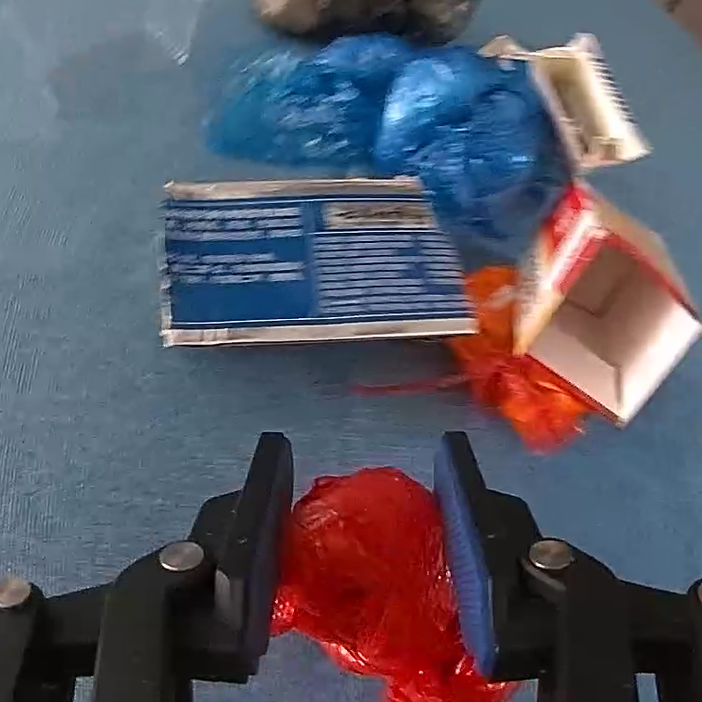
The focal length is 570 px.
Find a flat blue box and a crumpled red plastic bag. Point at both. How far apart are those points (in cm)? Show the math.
Flat blue box: at (308, 274), depth ~ 15.8 cm
Crumpled red plastic bag: at (377, 585), depth ~ 9.9 cm
Offset across the image ~ 6.4 cm
Depth offset = 15.8 - 9.9 = 5.9 cm
Distance = sqrt(offset across the image**2 + depth offset**2) = sqrt(6.4**2 + 5.9**2) = 8.7 cm
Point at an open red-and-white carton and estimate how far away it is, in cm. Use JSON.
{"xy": [609, 316], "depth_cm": 17.3}
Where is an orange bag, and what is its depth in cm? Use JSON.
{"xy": [521, 381], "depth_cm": 17.8}
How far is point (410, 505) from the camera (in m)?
0.109
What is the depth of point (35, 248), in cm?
17.7
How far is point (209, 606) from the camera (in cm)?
7.1
